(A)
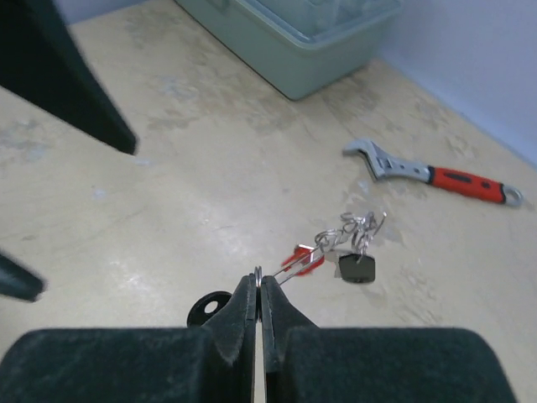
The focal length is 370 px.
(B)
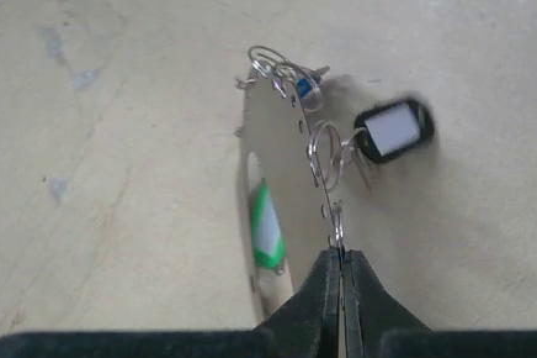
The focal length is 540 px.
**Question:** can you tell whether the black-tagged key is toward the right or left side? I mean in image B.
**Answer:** right

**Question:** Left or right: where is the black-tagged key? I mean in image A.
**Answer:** right

